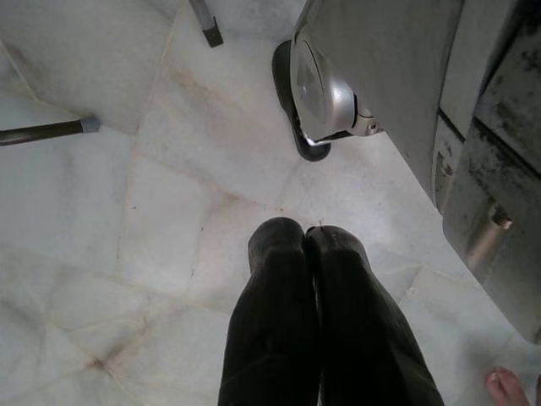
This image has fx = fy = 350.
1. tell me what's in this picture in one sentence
a downward view of a pale, veined floor with two dark gripper fingers in front, a grey piece of furniture with drawers on the right, a round silvery thing with a black base beside it, and part of a bare foot in the bottom corner.
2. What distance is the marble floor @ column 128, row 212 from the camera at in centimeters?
Depth: 62.8 cm.
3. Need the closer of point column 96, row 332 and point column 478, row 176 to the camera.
Going with point column 478, row 176.
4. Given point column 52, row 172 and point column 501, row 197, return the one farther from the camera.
Point column 52, row 172 is the farther one.
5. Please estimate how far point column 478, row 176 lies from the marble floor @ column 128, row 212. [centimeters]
Approximately 61.0 cm.
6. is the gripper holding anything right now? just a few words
no, nothing
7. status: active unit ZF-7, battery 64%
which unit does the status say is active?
the active unit is ZF-7.
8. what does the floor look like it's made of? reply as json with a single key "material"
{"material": "marble"}
